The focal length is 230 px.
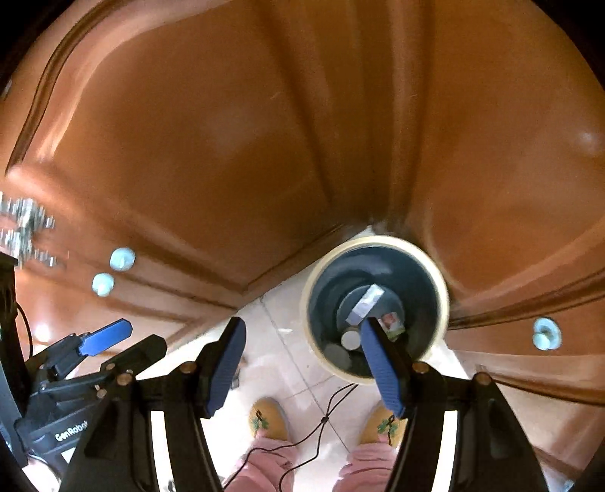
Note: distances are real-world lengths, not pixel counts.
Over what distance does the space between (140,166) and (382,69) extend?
0.863 feet

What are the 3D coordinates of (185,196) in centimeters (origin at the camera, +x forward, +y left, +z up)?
(23.8, 13.8, 7.4)

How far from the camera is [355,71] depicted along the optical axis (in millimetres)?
189

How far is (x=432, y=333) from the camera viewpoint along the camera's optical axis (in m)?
0.33

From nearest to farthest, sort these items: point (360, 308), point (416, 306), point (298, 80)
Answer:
point (298, 80)
point (416, 306)
point (360, 308)

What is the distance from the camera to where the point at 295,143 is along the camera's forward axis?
0.26m

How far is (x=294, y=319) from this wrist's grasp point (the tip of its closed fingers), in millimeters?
490

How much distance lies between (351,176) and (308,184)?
0.274 ft

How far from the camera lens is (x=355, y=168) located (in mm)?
353

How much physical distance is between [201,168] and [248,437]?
27.19 inches

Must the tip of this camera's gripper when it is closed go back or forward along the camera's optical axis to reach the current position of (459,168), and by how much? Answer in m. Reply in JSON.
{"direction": "forward", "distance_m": 0.047}

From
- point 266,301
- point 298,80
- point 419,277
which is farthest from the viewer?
point 266,301

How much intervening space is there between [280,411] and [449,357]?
46.0 cm

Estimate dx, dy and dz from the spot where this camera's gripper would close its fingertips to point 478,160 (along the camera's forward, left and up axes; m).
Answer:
(0.015, -0.151, 0.123)

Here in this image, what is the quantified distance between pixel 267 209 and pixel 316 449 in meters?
0.61

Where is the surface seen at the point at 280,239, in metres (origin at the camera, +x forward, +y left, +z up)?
(0.433, 0.044, 0.039)

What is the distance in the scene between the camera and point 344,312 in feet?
1.78

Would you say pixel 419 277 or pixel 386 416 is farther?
pixel 386 416

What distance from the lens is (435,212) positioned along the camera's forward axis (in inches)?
10.54

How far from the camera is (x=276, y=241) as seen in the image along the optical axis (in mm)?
434

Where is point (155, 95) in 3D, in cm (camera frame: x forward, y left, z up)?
(12.3, 12.1, 13.5)

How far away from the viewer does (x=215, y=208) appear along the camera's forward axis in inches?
11.17

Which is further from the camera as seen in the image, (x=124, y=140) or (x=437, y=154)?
(x=437, y=154)

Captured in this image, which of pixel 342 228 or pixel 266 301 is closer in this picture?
pixel 342 228

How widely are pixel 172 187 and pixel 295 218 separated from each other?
0.741 feet

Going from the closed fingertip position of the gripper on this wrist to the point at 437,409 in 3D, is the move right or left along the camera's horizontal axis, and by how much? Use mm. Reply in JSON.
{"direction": "right", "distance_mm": 41}

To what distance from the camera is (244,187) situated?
0.921 ft
